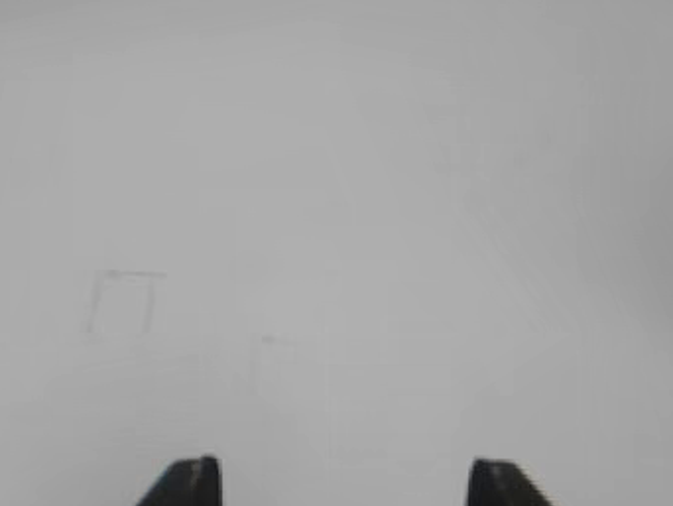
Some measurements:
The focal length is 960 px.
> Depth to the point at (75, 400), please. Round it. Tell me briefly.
Roughly 32 cm from the viewpoint.
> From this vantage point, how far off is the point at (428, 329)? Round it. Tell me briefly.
Depth: 35 cm.
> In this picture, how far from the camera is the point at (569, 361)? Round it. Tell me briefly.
34 cm or so.
